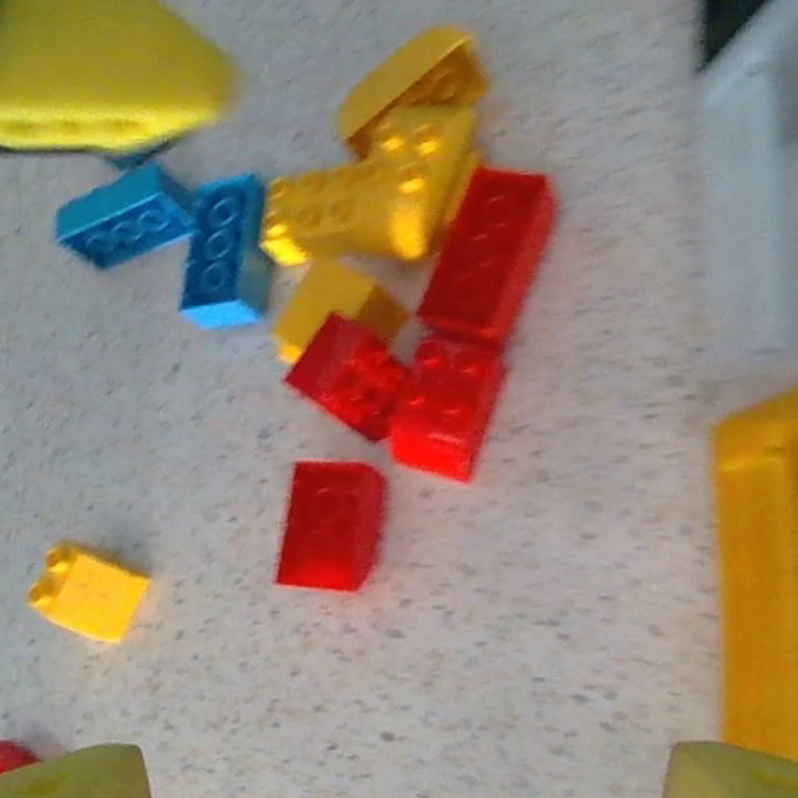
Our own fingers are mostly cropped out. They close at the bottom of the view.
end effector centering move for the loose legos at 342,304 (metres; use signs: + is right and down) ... (-0.022, -0.003)
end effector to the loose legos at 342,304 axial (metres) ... 0.231
